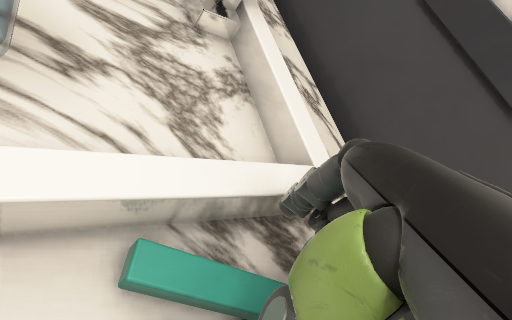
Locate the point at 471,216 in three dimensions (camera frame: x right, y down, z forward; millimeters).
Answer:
(45, 12, 68)

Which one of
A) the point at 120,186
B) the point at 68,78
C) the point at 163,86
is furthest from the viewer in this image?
the point at 163,86

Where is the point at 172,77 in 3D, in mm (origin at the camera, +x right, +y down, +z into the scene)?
(-67, -66, 262)

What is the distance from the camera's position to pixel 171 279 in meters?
0.16

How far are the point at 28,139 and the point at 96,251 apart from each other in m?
0.07

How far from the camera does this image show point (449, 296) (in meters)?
0.06

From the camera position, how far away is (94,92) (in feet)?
0.69

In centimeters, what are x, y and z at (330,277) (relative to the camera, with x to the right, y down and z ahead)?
(2.0, 3.1, 8.5)

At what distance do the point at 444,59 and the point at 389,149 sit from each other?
27.8 cm

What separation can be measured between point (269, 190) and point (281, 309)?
0.11m

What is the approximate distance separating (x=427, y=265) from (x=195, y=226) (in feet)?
0.50

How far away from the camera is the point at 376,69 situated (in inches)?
15.19

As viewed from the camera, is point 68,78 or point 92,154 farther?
point 68,78

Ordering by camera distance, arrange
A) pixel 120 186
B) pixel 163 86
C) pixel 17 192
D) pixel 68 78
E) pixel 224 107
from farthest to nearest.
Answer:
pixel 224 107 → pixel 163 86 → pixel 68 78 → pixel 120 186 → pixel 17 192

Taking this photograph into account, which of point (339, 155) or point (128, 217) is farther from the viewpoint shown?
point (128, 217)

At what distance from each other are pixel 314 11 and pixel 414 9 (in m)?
0.15

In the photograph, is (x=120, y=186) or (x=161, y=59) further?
(x=161, y=59)

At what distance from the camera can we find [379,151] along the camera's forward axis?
11.2cm

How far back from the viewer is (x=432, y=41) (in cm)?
33.9

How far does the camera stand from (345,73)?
1.374 feet

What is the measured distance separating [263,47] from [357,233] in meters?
0.26

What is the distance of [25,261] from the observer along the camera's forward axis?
0.465 ft

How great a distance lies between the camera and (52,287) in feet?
0.47
